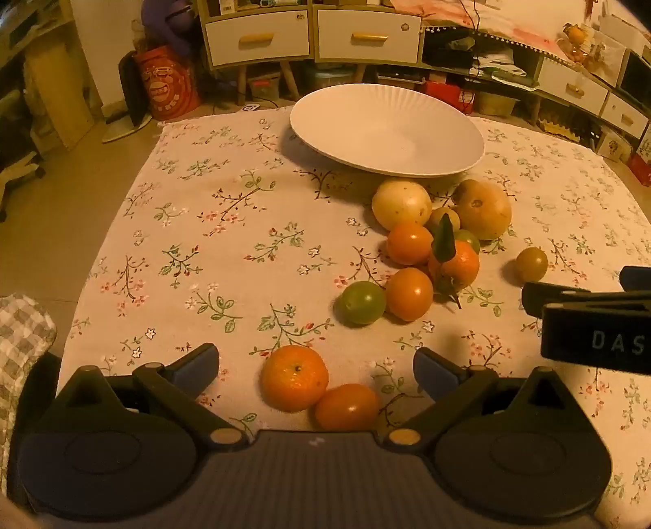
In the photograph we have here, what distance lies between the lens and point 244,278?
0.740 ft

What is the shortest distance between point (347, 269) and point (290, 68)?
1.073 meters

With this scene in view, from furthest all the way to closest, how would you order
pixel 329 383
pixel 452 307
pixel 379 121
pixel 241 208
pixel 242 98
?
pixel 242 98 → pixel 379 121 → pixel 241 208 → pixel 452 307 → pixel 329 383

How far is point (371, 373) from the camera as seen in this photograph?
18.4 centimetres

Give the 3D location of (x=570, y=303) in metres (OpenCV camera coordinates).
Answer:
(0.091, 0.009, 0.079)

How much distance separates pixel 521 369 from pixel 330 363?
0.460ft

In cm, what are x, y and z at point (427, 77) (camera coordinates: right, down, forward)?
(43.7, -78.3, 93.0)

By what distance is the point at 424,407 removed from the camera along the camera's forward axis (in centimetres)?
16.9

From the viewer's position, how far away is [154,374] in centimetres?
8.6

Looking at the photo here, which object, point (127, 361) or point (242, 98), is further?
point (242, 98)

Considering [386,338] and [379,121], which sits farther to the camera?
[379,121]

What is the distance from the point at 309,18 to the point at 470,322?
1.068 metres

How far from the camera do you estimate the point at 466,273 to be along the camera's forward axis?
0.194 metres

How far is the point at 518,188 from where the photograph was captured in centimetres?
27.9

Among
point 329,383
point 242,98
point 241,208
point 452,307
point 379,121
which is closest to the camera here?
point 329,383

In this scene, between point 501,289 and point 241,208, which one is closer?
point 501,289

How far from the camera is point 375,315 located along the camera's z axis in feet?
0.632

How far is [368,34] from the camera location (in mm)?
787

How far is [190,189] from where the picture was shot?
27.9 centimetres

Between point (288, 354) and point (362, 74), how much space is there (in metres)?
1.158

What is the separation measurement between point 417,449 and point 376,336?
0.473 feet

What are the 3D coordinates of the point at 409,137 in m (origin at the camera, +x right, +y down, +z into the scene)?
(0.112, -0.168, 0.321)

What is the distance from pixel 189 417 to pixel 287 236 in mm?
197
